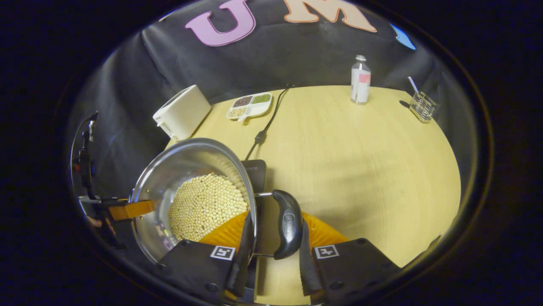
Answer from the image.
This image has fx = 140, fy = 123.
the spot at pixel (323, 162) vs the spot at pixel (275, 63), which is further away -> the spot at pixel (275, 63)
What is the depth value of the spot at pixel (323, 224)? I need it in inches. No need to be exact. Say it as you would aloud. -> four inches
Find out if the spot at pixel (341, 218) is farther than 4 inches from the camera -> yes
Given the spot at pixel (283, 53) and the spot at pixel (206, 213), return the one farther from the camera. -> the spot at pixel (283, 53)
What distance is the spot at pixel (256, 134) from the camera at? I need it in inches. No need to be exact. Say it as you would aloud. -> fifteen inches
